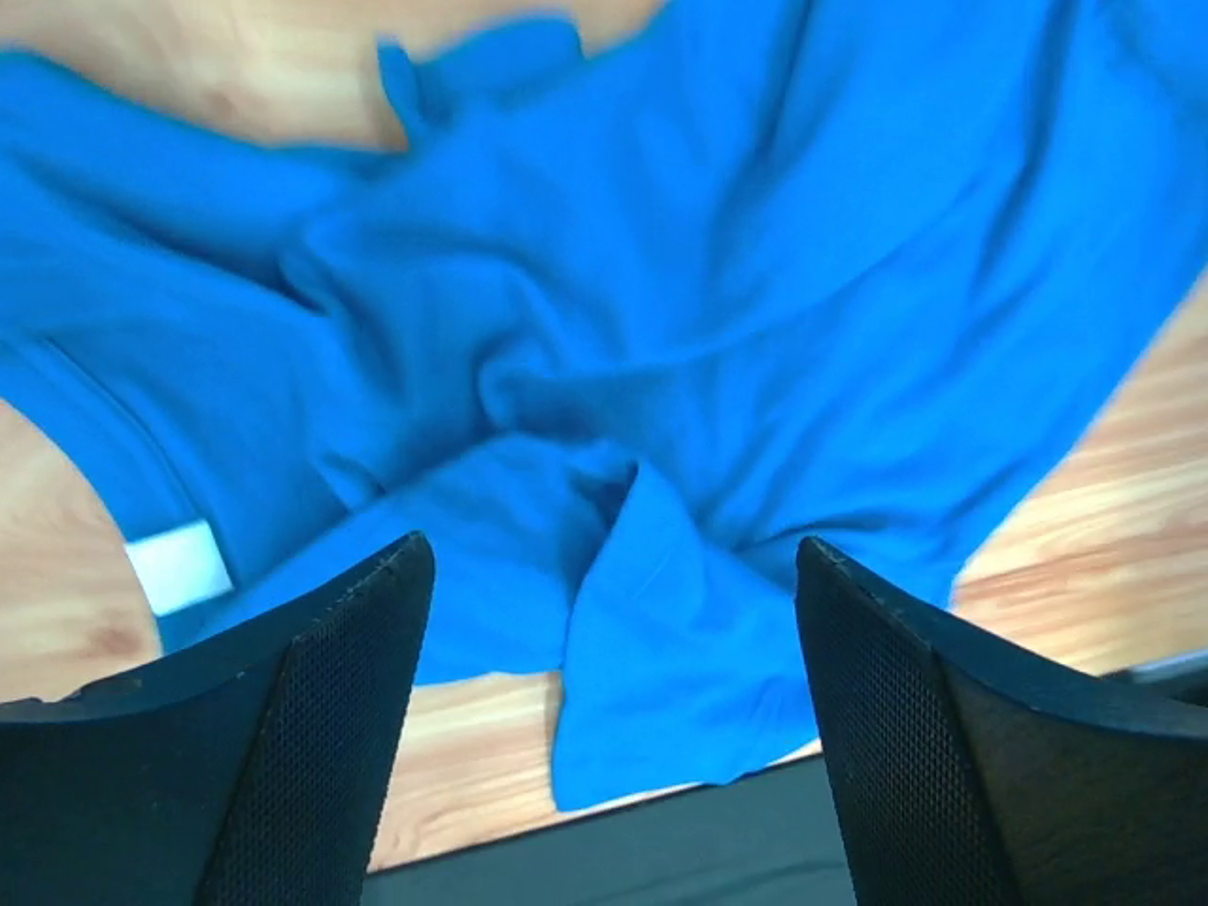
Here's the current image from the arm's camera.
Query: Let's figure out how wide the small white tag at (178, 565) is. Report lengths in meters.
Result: 0.027 meters
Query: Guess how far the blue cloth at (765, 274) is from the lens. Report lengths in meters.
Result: 0.264 meters
